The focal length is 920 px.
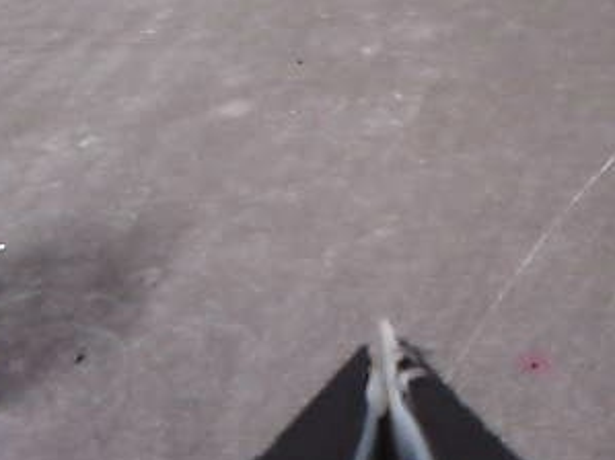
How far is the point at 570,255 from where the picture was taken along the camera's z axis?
1.091ft

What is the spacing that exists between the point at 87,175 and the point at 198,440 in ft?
0.613

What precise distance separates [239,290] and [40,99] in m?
0.227

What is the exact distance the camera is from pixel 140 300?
0.357 metres

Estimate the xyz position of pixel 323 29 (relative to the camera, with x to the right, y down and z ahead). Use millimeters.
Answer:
(10, -118, 539)

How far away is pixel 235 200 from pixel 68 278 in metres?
0.075

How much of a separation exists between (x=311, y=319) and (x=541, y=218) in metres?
0.099

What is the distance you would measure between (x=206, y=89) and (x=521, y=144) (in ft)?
0.597

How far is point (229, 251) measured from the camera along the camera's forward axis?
373 mm

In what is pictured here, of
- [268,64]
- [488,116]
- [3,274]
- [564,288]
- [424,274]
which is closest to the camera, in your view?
[564,288]

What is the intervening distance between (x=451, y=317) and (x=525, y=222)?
6.0 centimetres

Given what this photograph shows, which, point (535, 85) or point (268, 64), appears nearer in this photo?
point (535, 85)

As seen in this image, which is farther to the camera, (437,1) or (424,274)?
(437,1)

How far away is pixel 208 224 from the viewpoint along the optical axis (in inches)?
15.40

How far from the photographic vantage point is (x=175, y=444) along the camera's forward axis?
11.59 inches

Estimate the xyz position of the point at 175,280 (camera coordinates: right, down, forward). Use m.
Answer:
(-0.050, 0.019, 0.364)

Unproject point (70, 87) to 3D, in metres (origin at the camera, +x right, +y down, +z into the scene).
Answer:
(-0.131, -0.080, 0.525)

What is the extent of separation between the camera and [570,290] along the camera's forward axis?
317 mm

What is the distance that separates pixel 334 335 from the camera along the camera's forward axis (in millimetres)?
321

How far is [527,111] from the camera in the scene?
0.421 m

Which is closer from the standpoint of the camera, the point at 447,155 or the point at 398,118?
the point at 447,155

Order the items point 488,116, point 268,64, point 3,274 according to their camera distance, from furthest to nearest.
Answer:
point 268,64, point 488,116, point 3,274

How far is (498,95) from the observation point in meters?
0.439
